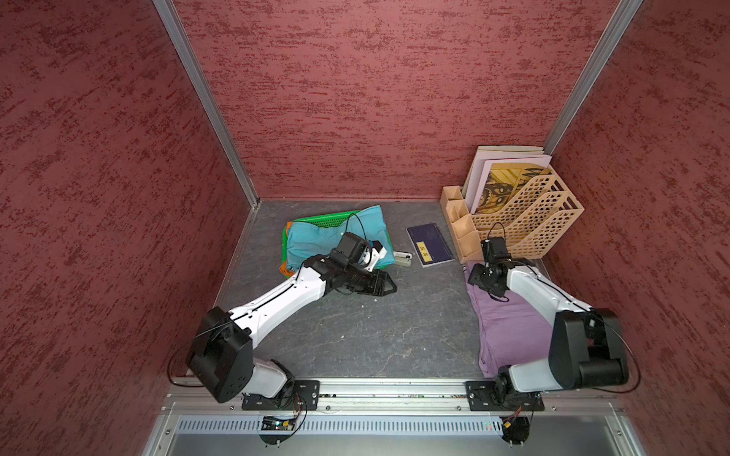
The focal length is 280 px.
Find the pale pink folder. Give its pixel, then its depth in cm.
(487, 156), 99.4 cm
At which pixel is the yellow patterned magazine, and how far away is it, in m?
(503, 181), 0.995 m
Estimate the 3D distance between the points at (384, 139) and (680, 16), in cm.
77.5
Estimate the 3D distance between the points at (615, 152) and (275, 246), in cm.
113.8
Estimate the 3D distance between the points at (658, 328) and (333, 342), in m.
0.833
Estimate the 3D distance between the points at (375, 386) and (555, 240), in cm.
76.6
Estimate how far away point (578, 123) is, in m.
0.909
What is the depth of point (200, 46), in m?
0.796
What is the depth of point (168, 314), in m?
0.753
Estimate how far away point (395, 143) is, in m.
1.042
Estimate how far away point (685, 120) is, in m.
0.597
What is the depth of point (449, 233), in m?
1.111
